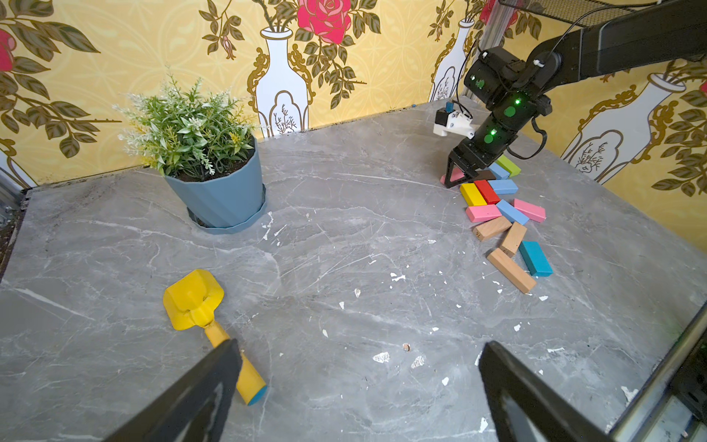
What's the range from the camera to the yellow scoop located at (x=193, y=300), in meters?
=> 0.326
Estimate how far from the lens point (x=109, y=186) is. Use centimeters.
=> 46.9
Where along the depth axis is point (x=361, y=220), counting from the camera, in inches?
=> 18.3
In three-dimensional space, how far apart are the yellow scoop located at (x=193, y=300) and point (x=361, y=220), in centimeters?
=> 28.1
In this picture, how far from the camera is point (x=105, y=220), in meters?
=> 0.422
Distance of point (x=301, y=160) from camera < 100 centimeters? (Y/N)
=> Y
